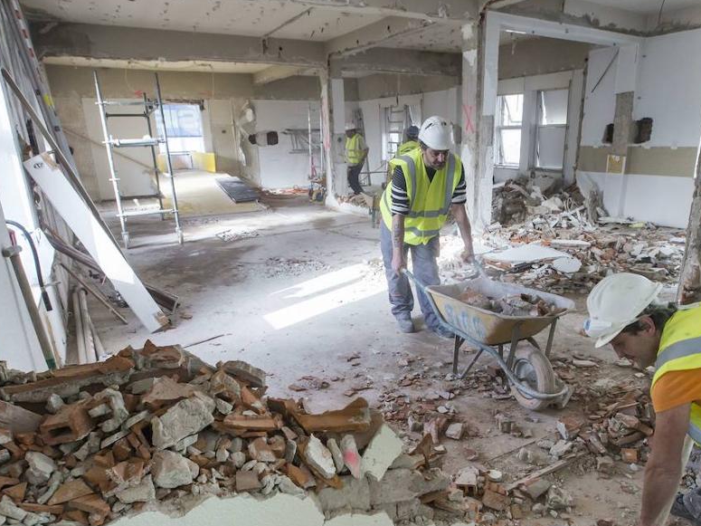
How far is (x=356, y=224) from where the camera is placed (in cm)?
1036

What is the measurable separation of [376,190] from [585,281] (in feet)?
26.6

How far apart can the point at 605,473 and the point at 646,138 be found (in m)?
8.47

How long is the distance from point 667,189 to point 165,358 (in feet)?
32.9

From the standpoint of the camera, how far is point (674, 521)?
236 centimetres

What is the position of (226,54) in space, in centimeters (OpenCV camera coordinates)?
(-240, -411, 1038)

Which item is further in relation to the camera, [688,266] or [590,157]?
[590,157]

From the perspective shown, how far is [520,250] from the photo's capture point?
7.15m

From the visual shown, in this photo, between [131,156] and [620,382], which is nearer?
[620,382]

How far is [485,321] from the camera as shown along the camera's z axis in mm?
3293

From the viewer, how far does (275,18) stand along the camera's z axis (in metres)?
9.15

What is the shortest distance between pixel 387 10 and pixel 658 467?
6530 mm

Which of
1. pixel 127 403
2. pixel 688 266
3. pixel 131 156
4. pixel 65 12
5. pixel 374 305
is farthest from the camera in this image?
pixel 131 156

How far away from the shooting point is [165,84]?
51.5 feet

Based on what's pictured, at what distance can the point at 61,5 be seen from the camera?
26.9ft

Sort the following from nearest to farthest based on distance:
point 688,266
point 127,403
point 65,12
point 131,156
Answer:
point 127,403 < point 688,266 < point 65,12 < point 131,156

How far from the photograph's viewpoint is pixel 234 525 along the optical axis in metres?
1.40

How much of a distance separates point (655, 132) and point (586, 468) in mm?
8498

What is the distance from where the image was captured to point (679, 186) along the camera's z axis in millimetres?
8778

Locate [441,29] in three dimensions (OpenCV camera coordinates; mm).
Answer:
(1729, -4280, 9263)

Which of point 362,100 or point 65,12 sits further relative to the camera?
point 362,100

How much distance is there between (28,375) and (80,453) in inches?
14.5

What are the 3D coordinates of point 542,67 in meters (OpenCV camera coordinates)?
(4.30, -4.32, 10.90)
